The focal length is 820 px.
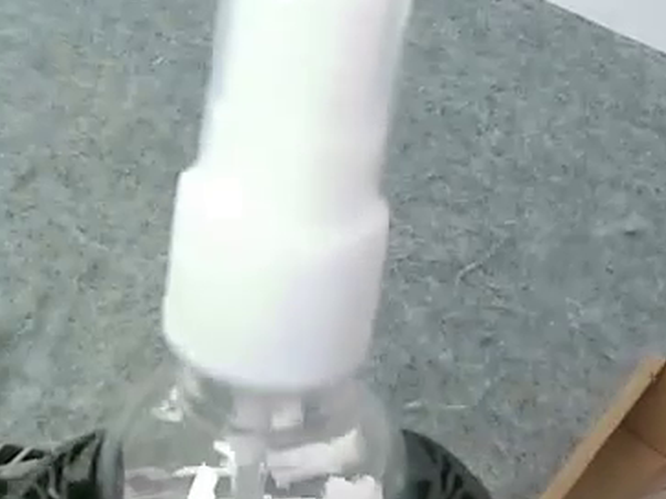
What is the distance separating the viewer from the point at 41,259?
1.264 ft

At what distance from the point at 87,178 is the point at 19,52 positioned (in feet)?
0.370

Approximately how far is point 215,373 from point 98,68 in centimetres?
40.0

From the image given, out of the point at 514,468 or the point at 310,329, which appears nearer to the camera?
the point at 310,329

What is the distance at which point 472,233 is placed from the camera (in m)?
0.454

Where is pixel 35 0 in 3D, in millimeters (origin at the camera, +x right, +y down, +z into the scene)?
(-180, -150, 508)

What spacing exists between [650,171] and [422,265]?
0.154m

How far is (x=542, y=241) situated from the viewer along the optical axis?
1.493 feet

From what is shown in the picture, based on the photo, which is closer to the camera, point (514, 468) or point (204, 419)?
point (204, 419)

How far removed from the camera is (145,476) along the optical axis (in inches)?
4.48

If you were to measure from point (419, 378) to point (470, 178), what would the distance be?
13.3 centimetres

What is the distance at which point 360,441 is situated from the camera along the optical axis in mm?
116

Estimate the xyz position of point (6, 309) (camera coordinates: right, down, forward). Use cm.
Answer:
(-14.9, 2.7, 37.0)

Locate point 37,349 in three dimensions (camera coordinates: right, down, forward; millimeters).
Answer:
(-131, 44, 359)

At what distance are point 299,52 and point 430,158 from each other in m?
0.396

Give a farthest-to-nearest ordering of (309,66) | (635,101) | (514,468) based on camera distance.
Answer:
(635,101) > (514,468) > (309,66)

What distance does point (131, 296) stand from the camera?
1.238ft

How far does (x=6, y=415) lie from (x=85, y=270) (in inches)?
3.01

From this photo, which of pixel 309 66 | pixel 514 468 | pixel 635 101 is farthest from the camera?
pixel 635 101

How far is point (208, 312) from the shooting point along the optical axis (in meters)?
0.103

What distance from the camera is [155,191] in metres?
0.417

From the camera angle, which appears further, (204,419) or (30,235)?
(30,235)

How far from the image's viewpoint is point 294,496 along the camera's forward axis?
0.370 ft
